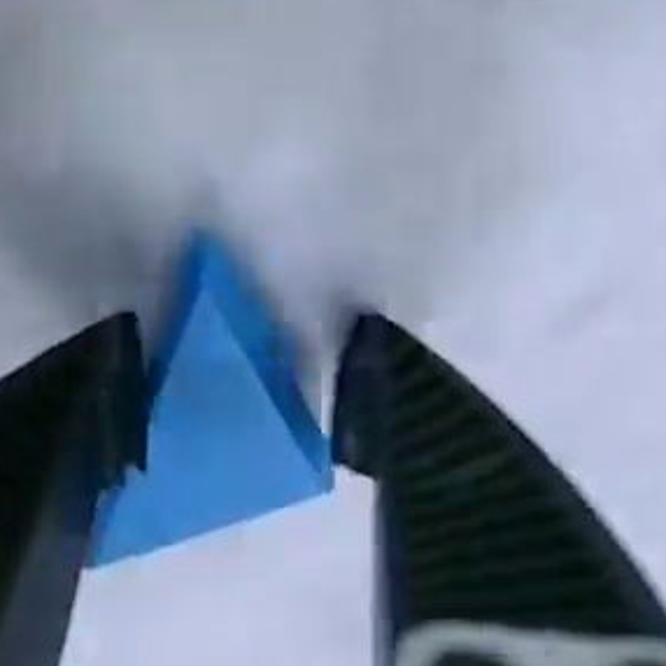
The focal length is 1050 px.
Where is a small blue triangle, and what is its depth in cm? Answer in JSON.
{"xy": [236, 448], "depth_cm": 12.0}
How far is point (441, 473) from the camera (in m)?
0.10
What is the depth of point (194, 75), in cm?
11.1
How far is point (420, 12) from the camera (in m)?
0.11
